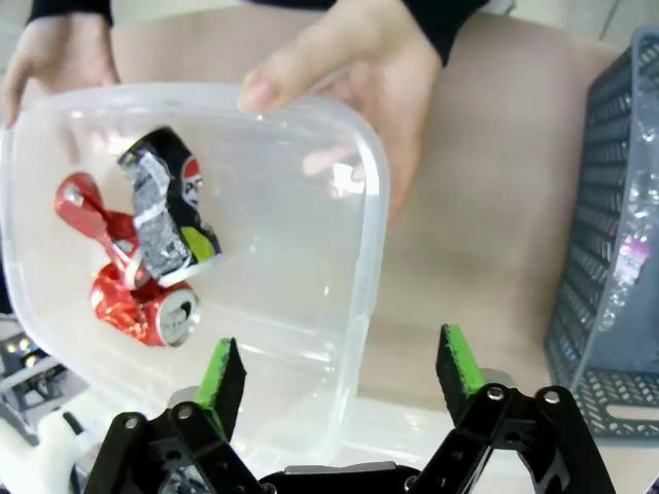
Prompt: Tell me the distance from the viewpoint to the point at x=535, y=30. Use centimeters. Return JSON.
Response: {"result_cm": 27.7}

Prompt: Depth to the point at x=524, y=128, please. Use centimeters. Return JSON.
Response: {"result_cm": 30.2}

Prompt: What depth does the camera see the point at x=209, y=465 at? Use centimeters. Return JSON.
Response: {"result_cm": 8.2}

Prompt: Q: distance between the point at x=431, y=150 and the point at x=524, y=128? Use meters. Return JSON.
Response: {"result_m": 0.092}

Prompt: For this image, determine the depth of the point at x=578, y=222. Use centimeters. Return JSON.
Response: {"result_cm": 28.5}

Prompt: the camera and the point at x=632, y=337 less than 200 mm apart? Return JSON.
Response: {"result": false}

